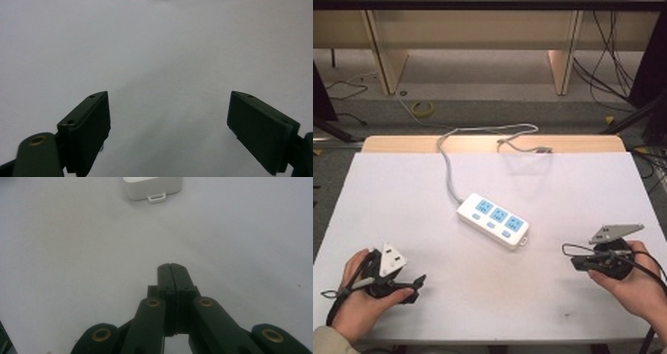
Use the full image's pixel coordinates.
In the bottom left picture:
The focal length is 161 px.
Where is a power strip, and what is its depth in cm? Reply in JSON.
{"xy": [152, 187], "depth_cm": 18.5}
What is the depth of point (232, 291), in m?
0.149
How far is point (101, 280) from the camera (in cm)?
16.4
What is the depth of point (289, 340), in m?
0.052
